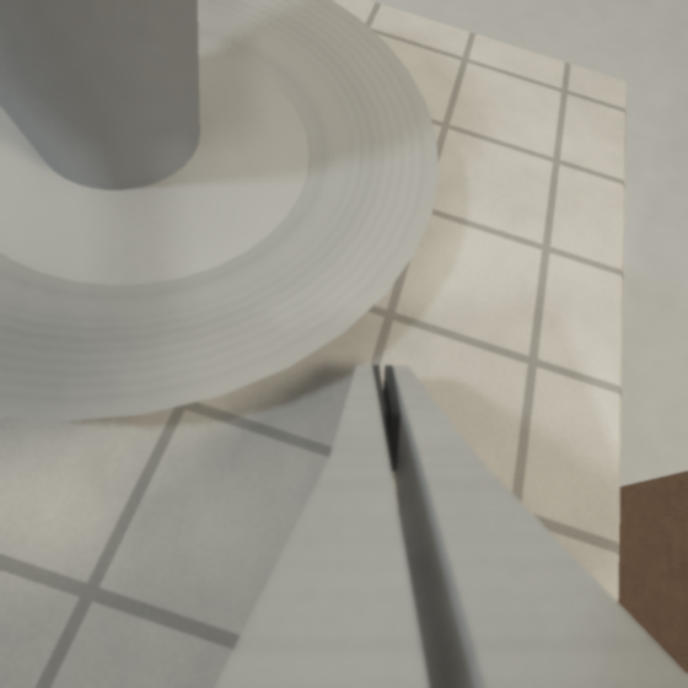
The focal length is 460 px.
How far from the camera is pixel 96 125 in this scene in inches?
4.43

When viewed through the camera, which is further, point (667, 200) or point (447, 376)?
point (667, 200)

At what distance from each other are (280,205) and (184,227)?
0.03 meters

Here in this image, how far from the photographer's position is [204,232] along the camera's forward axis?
0.435 ft

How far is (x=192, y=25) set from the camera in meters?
0.11

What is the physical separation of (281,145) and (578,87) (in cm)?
13.2

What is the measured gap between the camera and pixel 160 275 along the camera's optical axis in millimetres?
125

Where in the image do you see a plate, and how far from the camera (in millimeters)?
(221,230), 134 millimeters

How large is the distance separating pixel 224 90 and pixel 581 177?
0.432 feet

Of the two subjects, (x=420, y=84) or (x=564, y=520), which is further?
(x=420, y=84)

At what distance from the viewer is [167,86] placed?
0.375 feet

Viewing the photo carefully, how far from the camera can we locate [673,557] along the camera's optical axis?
1.708 ft

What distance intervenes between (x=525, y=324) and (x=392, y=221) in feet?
0.17

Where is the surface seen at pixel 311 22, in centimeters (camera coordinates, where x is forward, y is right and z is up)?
(16.9, -1.2, 11.7)

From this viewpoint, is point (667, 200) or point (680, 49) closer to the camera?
point (667, 200)

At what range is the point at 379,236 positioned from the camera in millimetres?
129

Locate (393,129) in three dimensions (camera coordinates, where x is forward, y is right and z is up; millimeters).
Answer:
(149, 16, 69)

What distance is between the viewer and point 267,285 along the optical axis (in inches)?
4.73
